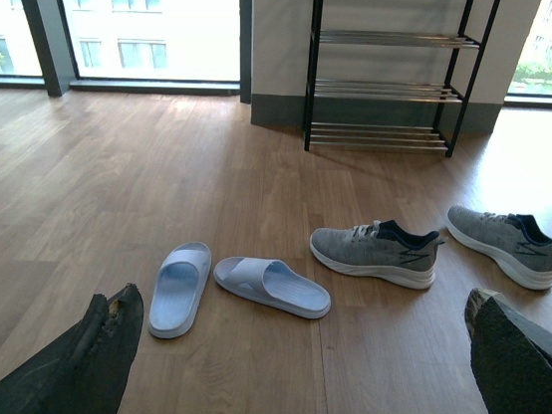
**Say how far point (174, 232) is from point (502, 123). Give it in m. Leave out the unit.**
1.404

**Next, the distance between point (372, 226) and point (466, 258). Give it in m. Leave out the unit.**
0.234

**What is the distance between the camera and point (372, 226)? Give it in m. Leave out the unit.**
0.821

